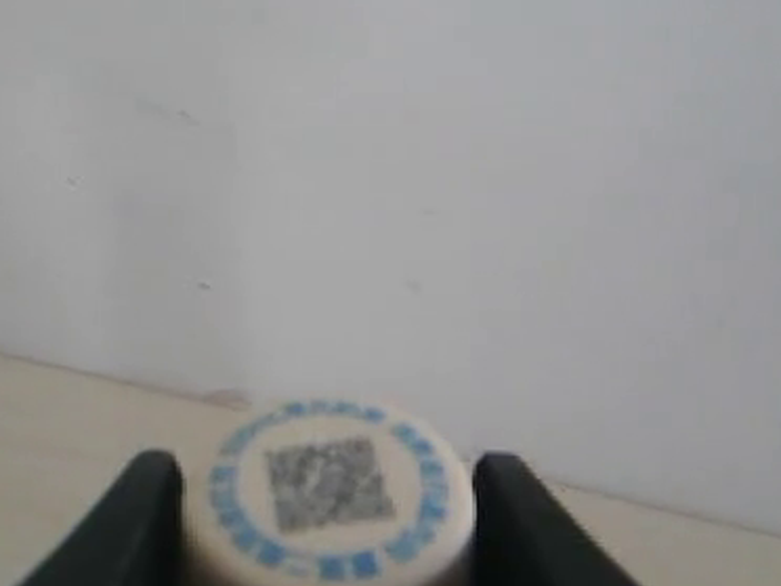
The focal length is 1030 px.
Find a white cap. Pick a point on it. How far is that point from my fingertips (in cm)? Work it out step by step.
Where the fingertips would meet: pixel (328, 526), depth: about 12.0 cm
White cap: pixel (328, 519), depth: about 9.6 cm
Forward = object depth - fingertip depth = 9.6 - 12.0 = -2.4 cm
Right of the fingertips: about 0.0 cm
Down from the fingertips: about -0.7 cm
Total distance = sqrt(forward^2 + right^2 + down^2) = sqrt((-2.4)^2 + 0.0^2 + (-0.7)^2) = 2.5 cm
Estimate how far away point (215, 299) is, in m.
0.486
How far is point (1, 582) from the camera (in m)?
0.412
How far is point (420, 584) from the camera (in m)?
0.091
